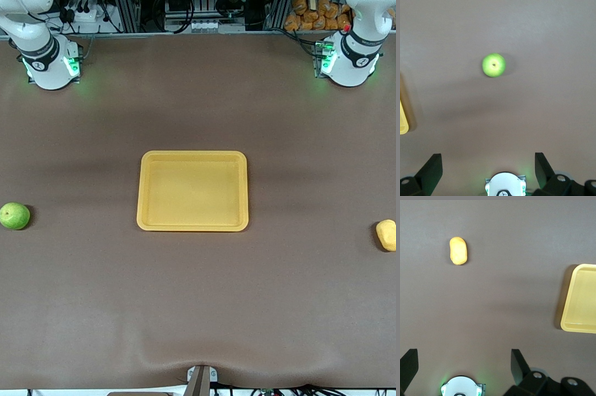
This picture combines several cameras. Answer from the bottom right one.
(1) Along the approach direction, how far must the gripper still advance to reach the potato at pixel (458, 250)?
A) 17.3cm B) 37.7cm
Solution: B) 37.7cm
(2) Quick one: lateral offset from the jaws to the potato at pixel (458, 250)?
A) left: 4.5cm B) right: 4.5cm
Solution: A) left: 4.5cm
